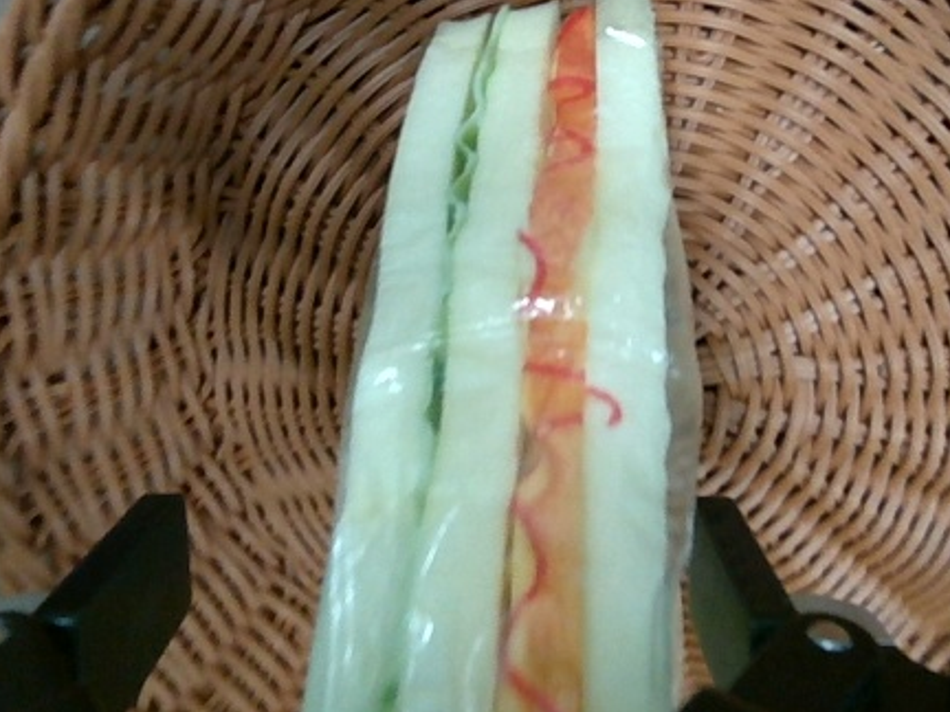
Depth aside, aligning with the sandwich near [517, 423] needs a move of 13 mm right and 29 mm up.
The side offset from the fingertips to the reddish-brown wicker basket near [942, 137] works out to 106 mm right.
In the gripper's camera frame, the direction toward the reddish-brown wicker basket near [942, 137] is up.
